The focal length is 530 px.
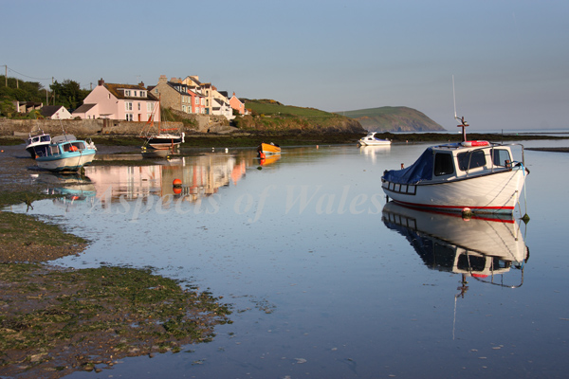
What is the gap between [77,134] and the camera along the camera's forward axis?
79312 millimetres

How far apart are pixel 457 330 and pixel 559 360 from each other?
1.60m

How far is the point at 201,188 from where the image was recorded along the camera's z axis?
2948cm

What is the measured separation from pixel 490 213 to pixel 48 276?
54.0 ft

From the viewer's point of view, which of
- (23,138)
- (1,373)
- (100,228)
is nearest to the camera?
(1,373)

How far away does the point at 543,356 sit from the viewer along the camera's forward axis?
306 inches

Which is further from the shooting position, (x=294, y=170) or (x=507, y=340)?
(x=294, y=170)

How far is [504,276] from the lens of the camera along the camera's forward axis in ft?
40.2

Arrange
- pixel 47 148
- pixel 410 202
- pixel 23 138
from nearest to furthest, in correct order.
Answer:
pixel 410 202
pixel 47 148
pixel 23 138

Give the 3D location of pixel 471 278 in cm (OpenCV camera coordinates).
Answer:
(425, 201, 1209)

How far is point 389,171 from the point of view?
26.3 m

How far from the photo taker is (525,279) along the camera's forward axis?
11.9m

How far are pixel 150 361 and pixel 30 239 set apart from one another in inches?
320

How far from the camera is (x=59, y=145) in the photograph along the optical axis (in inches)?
1403

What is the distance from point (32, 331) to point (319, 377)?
13.9 feet

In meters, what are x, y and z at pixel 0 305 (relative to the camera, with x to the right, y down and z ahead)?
(-4.59, 1.88, 8.61)

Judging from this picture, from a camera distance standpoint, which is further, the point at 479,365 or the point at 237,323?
the point at 237,323

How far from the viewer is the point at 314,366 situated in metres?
7.44

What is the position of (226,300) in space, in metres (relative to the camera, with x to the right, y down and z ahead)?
(-1.11, 2.11, 10.09)

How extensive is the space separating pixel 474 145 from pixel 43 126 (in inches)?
2676

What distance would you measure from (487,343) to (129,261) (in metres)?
8.37

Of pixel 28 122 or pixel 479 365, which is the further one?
pixel 28 122

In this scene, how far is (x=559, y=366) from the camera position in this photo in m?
7.46
